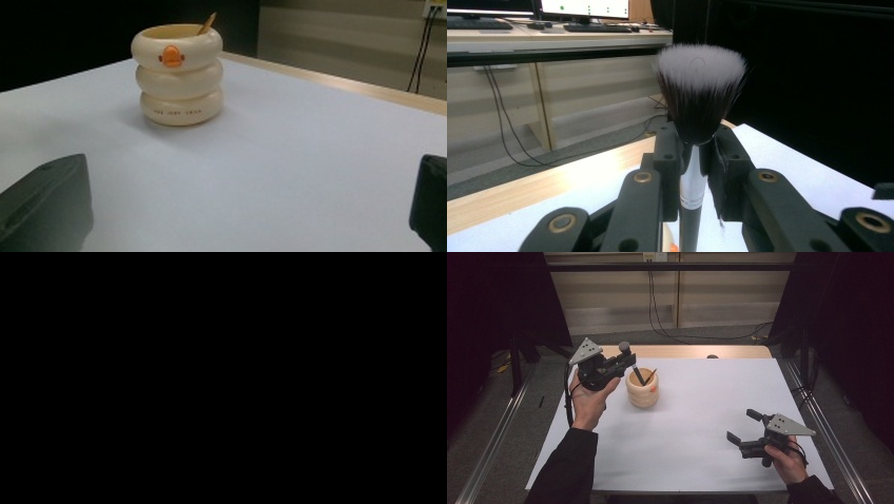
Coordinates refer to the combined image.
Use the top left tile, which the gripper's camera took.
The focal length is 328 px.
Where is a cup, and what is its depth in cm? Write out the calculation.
Position in the image: (178, 76)
Opposite edges: (138, 81), (223, 66)
Size in the image = √((223 - 138)² + (81 - 66)²) = 86 px
Real size ≈ 9.6 cm
Depth = focal length · real size / size in the image = 328 · 9.6 / 86 = 36.6 cm
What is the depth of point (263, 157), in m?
0.316
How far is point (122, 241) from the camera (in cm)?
23.2
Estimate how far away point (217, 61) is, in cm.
37.1
